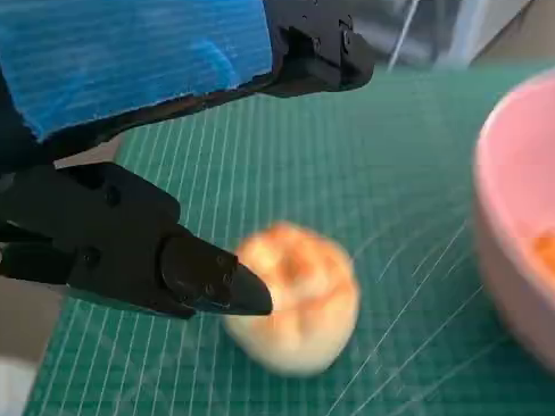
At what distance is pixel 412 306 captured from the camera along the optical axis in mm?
263

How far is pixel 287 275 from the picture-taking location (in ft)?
0.729

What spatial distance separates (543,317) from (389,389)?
0.093 metres

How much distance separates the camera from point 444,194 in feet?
1.046

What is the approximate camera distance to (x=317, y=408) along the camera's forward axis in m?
0.227

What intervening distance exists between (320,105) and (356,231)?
0.141 metres

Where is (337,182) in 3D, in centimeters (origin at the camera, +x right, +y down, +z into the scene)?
(4.4, -1.9, 33.0)

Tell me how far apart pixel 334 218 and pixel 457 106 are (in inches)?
6.62

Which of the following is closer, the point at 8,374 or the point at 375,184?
the point at 375,184

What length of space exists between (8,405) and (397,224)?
1.696 feet

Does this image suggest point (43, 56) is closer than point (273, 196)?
Yes

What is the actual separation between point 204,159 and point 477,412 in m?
0.248

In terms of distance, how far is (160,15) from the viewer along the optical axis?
0.199 ft

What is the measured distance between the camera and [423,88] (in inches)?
15.80

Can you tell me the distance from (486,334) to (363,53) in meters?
0.194

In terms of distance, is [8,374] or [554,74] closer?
[554,74]

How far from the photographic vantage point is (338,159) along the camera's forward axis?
346 mm

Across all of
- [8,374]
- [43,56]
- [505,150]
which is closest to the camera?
[43,56]

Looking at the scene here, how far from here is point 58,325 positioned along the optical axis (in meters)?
0.262

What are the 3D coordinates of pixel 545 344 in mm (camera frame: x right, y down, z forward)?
(111, 57, 183)

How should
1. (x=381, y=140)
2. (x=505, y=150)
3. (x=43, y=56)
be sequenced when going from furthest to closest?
(x=381, y=140) → (x=505, y=150) → (x=43, y=56)

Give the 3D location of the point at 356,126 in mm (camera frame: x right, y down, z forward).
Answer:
(66, -68, 370)

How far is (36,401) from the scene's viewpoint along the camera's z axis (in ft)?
0.772
